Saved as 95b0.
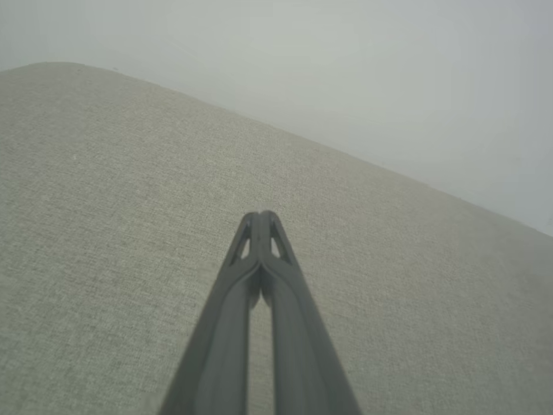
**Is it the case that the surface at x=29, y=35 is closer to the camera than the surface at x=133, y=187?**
No.

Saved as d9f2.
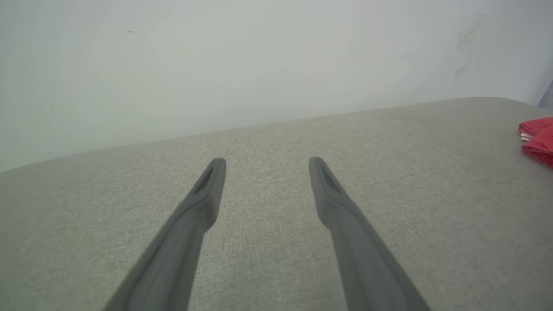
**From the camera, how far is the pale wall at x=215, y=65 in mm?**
About 463 mm.

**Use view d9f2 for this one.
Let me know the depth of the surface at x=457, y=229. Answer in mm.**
Roughly 177 mm from the viewpoint.

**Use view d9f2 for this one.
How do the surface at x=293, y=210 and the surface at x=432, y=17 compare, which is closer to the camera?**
That would be the surface at x=293, y=210.

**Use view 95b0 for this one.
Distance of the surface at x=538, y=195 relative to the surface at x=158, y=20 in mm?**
roughly 957 mm

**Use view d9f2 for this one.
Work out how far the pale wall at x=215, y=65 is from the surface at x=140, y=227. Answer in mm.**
Roughly 374 mm in a straight line.

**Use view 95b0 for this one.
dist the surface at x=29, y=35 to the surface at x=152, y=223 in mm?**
Close to 691 mm.

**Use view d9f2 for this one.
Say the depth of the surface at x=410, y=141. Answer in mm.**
296 mm from the camera.

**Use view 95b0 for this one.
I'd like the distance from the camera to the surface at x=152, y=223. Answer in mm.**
Its depth is about 228 mm.

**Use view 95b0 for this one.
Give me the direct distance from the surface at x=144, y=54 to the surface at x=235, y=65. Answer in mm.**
Somewhere around 197 mm.

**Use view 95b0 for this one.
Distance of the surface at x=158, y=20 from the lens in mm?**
About 546 mm from the camera.

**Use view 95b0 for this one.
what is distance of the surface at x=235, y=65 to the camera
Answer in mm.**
It's about 583 mm away.

